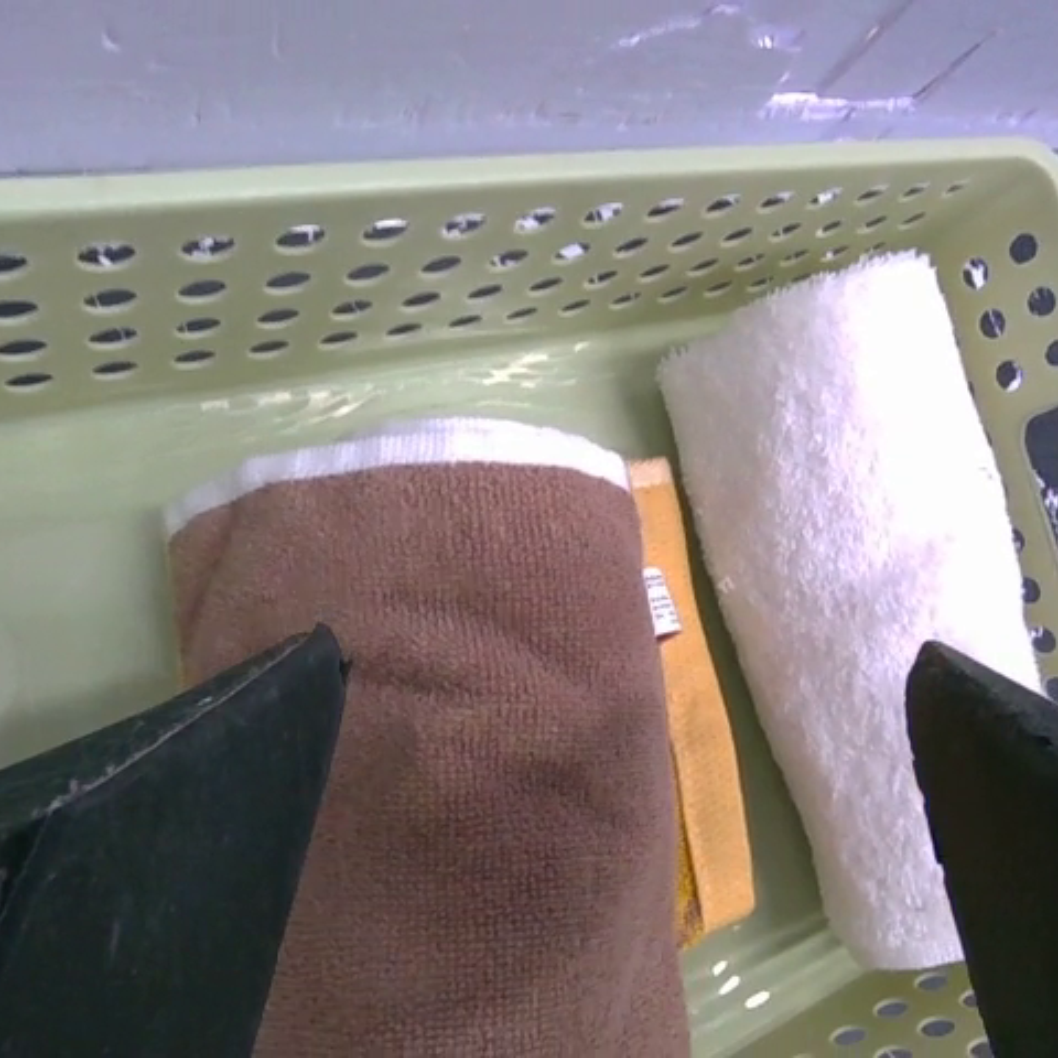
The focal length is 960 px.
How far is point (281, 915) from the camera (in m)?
0.125
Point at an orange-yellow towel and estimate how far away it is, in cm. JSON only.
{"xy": [715, 847], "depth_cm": 22.6}
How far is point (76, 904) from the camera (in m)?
0.080
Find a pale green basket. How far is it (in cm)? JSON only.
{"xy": [14, 351], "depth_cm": 16.4}
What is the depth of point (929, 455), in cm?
21.9
